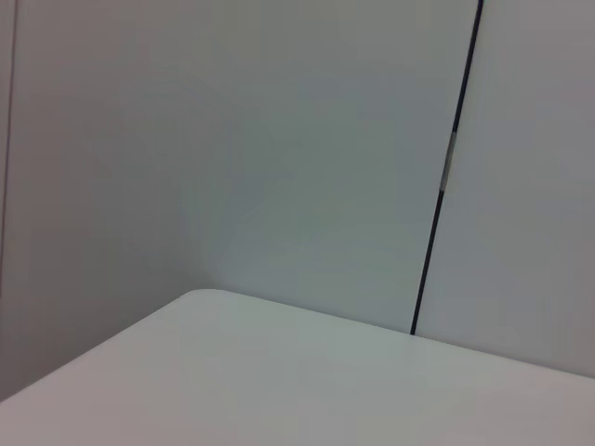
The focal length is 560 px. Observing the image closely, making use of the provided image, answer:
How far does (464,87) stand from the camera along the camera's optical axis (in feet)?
1.41

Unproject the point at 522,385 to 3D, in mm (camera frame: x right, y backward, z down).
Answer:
(164, -406, 114)

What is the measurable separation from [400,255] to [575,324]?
14.2 centimetres

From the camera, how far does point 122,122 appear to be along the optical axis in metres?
0.51

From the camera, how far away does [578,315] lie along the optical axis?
438mm

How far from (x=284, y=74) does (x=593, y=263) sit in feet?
0.92

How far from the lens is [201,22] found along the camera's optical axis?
0.48 meters

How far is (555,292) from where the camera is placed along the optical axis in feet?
1.44

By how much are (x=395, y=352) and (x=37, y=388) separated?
0.25 metres

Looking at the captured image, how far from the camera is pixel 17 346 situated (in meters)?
0.58

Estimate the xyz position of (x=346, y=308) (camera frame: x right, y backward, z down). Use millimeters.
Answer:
(47, -487, 72)

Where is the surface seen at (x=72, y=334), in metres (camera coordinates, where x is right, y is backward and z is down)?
(-0.216, -0.566, 0.109)

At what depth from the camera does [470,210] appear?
0.44 meters

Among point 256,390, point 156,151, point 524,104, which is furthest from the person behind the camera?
point 156,151

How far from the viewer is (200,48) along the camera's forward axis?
48.0cm

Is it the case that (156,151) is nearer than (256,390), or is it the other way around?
(256,390)

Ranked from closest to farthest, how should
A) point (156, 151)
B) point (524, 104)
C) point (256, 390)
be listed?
1. point (256, 390)
2. point (524, 104)
3. point (156, 151)

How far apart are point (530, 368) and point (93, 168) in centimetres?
41.1

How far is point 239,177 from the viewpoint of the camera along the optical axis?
1.611 ft

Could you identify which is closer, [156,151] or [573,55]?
[573,55]

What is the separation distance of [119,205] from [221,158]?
11.3cm

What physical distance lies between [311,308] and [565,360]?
20.5cm

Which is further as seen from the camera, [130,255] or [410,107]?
[130,255]
